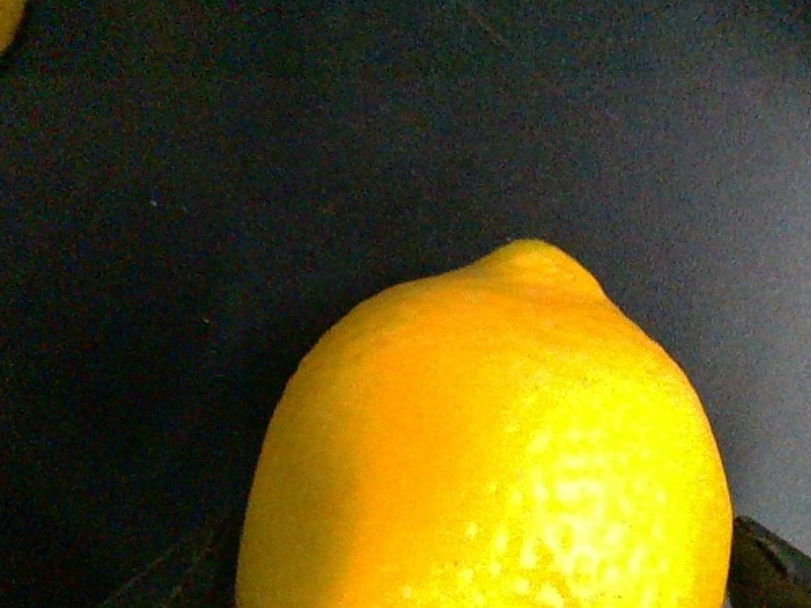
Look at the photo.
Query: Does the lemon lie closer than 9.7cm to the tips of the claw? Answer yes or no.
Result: yes
